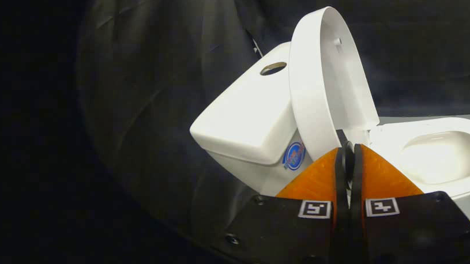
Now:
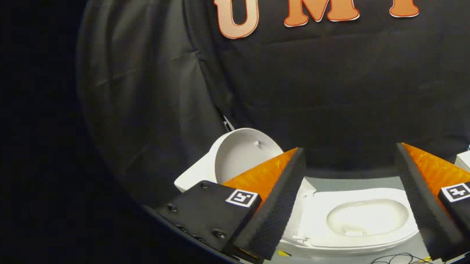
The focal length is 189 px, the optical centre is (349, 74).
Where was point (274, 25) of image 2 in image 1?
out of view
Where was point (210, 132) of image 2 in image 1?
[237, 62]
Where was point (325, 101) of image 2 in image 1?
[378, 20]
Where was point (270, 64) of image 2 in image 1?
out of view
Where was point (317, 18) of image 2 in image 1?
out of view
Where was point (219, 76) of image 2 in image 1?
out of view
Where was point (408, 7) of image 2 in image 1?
out of view
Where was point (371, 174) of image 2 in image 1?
[411, 109]
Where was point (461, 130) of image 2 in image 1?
out of view
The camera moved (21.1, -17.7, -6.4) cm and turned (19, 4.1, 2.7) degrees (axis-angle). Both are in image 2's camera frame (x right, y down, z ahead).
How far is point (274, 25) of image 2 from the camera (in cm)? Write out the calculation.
Match in image 1: out of view, so can't triangulate
Estimated depth ≈ 95.7 cm
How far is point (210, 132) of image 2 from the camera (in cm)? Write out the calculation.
Match in image 1: (237, 62)
Lens distortion: too large to triangulate
Estimated depth ≈ 92.3 cm
